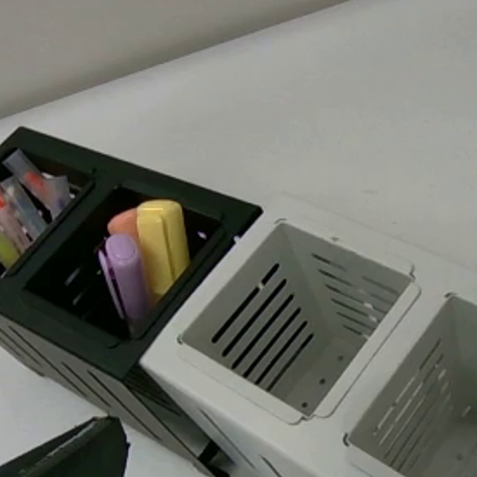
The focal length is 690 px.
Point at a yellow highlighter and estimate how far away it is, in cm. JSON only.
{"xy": [160, 221], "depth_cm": 32.8}
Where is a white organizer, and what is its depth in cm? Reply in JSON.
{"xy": [415, 385], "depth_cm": 28.4}
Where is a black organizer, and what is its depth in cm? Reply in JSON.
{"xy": [47, 311], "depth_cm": 32.3}
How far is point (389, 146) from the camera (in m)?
0.512
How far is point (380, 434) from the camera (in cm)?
27.6
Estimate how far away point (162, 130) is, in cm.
58.6
